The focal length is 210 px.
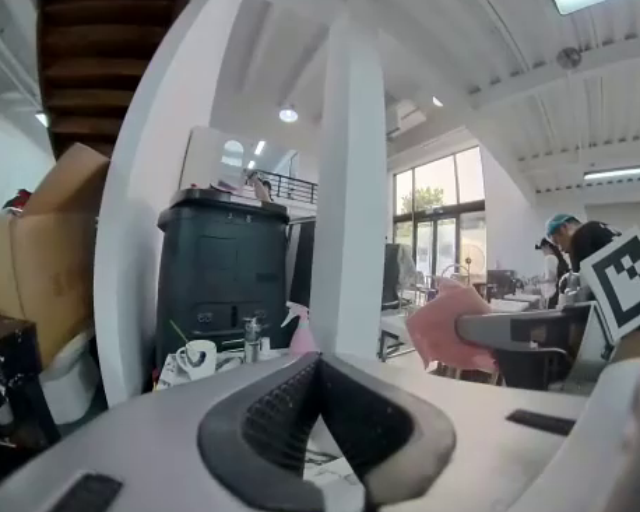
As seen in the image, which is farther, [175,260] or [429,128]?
[429,128]

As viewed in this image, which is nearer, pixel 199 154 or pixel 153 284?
pixel 153 284

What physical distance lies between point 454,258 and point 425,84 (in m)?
4.417

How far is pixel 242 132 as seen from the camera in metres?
4.539

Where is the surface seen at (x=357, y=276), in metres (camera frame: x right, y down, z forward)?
(0.136, 0.075, 0.765)

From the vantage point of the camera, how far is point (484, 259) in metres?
3.984

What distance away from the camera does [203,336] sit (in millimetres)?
723

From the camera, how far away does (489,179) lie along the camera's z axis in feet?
12.710

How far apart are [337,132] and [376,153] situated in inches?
7.52

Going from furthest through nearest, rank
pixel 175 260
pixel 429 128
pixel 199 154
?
1. pixel 429 128
2. pixel 199 154
3. pixel 175 260

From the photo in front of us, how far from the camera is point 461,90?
4.783 feet

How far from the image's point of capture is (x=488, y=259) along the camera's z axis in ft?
12.601

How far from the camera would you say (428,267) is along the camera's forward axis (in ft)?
17.895

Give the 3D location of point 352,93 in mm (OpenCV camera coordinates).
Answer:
(143, -695, 760)

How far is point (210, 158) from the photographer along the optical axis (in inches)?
61.99

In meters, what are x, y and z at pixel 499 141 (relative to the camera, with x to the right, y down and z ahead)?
(2.178, -1.362, 1.910)

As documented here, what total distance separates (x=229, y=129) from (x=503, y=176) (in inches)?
250.37

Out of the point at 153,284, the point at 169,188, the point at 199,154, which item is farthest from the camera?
the point at 199,154

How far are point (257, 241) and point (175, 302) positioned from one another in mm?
405

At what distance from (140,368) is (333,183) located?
116.5cm

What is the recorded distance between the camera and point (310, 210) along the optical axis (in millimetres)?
5938

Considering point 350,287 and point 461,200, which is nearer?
point 350,287

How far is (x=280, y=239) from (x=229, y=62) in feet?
14.092
